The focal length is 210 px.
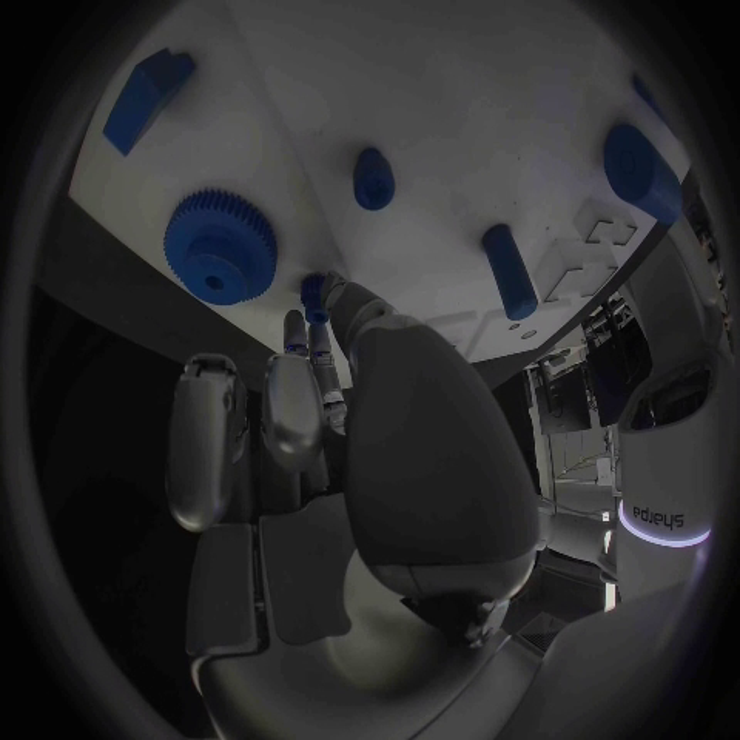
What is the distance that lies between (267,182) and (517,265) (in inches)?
4.59

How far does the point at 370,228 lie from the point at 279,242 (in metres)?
0.051

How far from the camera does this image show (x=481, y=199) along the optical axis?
0.071m

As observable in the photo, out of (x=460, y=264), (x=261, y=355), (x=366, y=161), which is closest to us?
(x=366, y=161)

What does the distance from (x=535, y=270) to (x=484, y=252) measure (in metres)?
0.078

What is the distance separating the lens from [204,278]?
0.080 metres

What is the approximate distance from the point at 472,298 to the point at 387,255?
0.330 ft

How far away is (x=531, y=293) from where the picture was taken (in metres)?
0.074

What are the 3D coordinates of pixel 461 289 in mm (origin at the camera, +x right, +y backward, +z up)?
(77, -150, 51)

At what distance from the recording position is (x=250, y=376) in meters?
0.286

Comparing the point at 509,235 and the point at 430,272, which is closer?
the point at 509,235

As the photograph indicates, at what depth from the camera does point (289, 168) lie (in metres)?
0.067

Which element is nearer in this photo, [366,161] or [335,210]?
[366,161]

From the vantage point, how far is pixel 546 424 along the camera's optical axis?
120.7cm

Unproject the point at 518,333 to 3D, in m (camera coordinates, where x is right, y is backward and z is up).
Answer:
(0.193, -0.217, 0.035)

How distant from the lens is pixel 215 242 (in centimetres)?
7.2

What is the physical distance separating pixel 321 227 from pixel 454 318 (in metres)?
0.141

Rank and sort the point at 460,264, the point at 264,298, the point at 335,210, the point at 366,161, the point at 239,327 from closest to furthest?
the point at 366,161
the point at 335,210
the point at 460,264
the point at 264,298
the point at 239,327

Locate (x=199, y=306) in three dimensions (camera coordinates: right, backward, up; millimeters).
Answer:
(-132, -130, 40)

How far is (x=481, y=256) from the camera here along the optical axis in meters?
0.101

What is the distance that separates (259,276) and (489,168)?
0.116 meters

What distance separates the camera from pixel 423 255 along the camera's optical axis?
4.04 inches

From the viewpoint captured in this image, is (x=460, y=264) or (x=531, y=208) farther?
(x=460, y=264)
